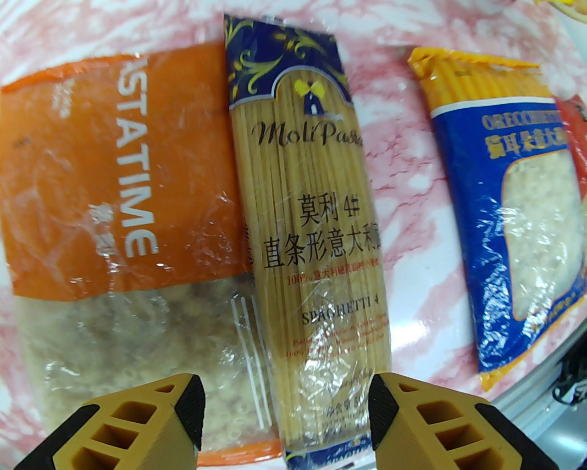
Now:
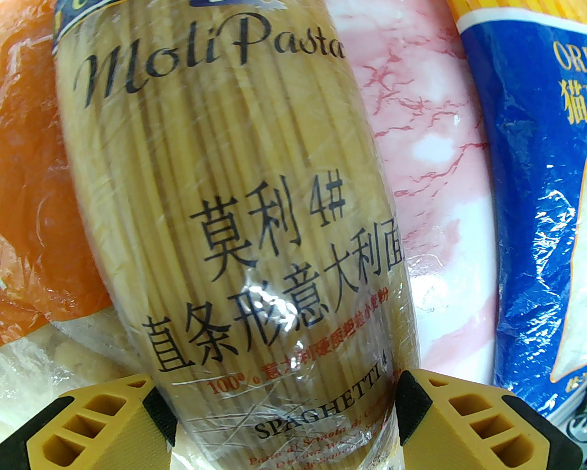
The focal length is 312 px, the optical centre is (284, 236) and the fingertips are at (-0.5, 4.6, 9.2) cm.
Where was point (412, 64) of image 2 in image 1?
[407, 138]
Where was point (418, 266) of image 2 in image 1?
[416, 241]
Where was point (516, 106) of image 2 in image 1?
[461, 154]
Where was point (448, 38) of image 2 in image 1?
[425, 122]
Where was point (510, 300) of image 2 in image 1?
[471, 260]
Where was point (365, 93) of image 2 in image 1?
[385, 154]
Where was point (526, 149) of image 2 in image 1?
[468, 175]
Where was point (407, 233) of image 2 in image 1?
[409, 224]
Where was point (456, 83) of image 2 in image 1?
[429, 147]
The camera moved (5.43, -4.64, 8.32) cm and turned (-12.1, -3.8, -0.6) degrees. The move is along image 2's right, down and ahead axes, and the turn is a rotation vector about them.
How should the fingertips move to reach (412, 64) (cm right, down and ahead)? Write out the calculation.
Same point in image 1: (407, 138)
Lens distortion: small
Without the rotation = (407, 138) rotated by (12.1, 3.8, 0.6) degrees = (447, 56)
Shift in x = 447 - 412 = 35 px
Pixels from centre = 447 - 284 = 163 px
Depth = (focal length * move right - pixels from centre * move ahead) / shift = (312 * 5.43 - 163 * 8.32) / 35 = (1694.16 - 1356.16) / 35 = 338 / 35 = 9.7 cm
Right of the camera: about 4.9 cm
Down from the camera: about -6.6 cm
Offset = (right, down, depth) - fingertips = (4.9, -6.6, 9.7) - (-0.5, 4.6, 9.2) = (5.4, -11.2, 0.5) cm
Is that point where the fingertips would close? no
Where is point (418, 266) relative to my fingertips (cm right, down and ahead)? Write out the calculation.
Same point in image 1: (416, 241)
Lens distortion: small
Without the rotation = (416, 241) rotated by (12.1, 3.8, 0.6) degrees = (444, 175)
Shift in y = 175 - 266 = -91 px
Pixels from centre = 175 - 236 = -61 px
Depth = (focal length * move down - pixels from centre * move ahead) / shift = (312 * (-4.64) - (-61) * 8.32) / (-91) = (-1447.68 - (-507.52)) / (-91) = -940.16 / (-91) = 10.3 cm
Right of the camera: about 4.8 cm
Down from the camera: about 1.1 cm
Offset = (right, down, depth) - fingertips = (4.8, 1.1, 10.3) - (-0.5, 4.6, 9.2) = (5.3, -3.5, 1.1) cm
Is that point where the fingertips would close? no
